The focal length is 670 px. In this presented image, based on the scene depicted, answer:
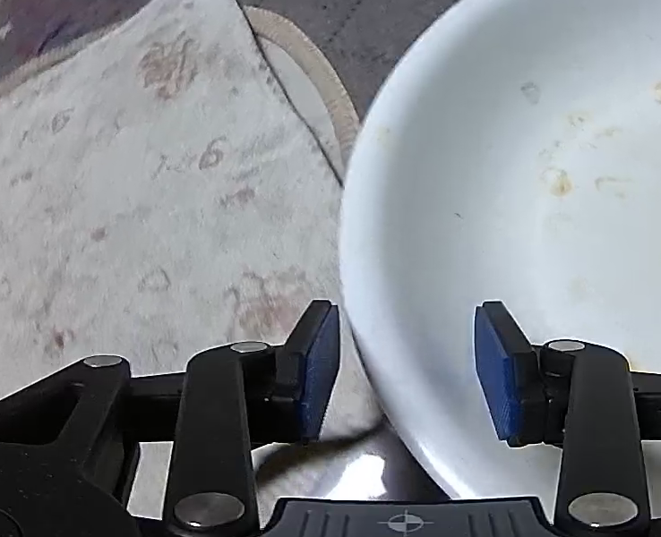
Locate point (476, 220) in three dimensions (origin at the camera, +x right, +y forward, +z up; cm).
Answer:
(4.3, 19.4, 1.4)

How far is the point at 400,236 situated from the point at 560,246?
0.175 feet

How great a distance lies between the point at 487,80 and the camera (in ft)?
0.685

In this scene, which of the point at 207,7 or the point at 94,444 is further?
the point at 207,7

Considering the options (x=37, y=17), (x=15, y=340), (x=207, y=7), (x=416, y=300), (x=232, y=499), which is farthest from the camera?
(x=37, y=17)

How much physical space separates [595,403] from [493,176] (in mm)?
131

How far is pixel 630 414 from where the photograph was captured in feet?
0.266

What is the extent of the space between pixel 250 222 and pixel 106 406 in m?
0.164

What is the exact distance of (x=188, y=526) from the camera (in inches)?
2.61

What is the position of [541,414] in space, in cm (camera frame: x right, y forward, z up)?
(3.4, 10.7, -2.5)

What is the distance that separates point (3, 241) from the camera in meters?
0.292

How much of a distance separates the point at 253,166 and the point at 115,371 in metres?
0.174

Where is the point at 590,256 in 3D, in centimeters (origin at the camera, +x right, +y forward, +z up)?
(7.6, 18.6, 0.2)

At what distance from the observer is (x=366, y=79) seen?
0.269 meters

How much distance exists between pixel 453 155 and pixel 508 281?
0.044 metres

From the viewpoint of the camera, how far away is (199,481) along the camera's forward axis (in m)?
0.074

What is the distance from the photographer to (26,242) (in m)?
0.286

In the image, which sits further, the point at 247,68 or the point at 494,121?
the point at 247,68

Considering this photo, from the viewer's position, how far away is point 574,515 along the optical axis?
6.4 centimetres

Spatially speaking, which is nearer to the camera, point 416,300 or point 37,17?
point 416,300

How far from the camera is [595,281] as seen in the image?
180 millimetres

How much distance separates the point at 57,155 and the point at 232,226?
0.122m

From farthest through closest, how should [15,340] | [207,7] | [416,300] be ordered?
[207,7], [15,340], [416,300]
